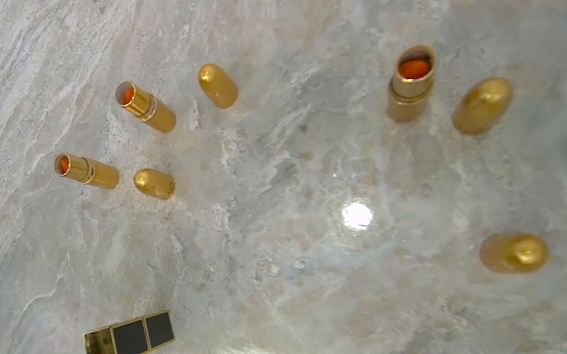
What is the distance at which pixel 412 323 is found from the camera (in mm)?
239

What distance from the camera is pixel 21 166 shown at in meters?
0.318

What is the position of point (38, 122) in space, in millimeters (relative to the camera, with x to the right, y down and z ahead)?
(-235, -54, 321)

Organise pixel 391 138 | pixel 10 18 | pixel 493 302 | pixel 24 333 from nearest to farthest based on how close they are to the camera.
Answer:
1. pixel 493 302
2. pixel 391 138
3. pixel 24 333
4. pixel 10 18

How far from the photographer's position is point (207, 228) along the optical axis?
0.889 ft

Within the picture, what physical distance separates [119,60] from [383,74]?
8.02 inches

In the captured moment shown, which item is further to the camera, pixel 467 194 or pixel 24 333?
pixel 24 333

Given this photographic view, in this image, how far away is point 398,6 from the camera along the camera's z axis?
0.272m

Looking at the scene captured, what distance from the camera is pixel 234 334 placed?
0.254m

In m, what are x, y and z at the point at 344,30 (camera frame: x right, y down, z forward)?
(0.033, -0.085, 0.276)

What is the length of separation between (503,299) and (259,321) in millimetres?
130

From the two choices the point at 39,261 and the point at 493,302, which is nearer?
the point at 493,302

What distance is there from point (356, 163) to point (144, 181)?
13.7 centimetres

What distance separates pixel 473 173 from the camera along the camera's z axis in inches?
9.78

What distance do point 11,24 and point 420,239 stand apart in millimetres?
412

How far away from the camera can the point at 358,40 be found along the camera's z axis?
0.897 feet

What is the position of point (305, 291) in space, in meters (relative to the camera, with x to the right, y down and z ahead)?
(0.013, 0.070, 0.252)

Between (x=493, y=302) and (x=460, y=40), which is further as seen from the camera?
(x=460, y=40)

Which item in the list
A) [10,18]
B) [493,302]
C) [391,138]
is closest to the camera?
[493,302]

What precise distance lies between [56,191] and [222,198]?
164 mm

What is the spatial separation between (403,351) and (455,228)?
70 mm

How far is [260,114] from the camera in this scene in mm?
278

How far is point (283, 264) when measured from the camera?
257mm
